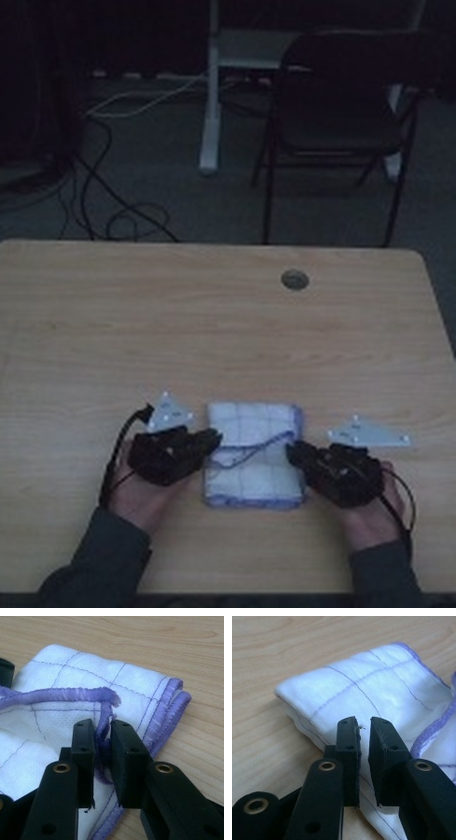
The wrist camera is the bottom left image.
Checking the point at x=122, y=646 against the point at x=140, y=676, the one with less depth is the point at x=140, y=676.
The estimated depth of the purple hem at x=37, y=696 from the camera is 109 millimetres.
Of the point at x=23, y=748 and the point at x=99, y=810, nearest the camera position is the point at x=99, y=810.
